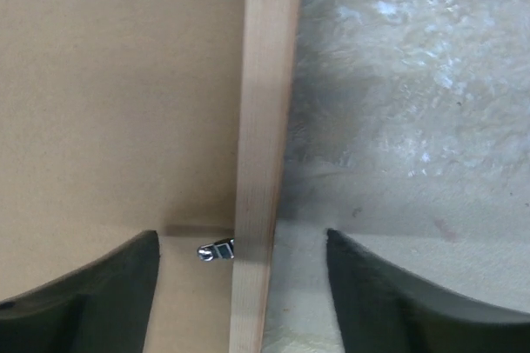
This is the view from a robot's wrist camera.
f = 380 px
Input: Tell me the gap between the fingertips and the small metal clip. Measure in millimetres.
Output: The gap from the gripper tips to the small metal clip is around 13 millimeters.
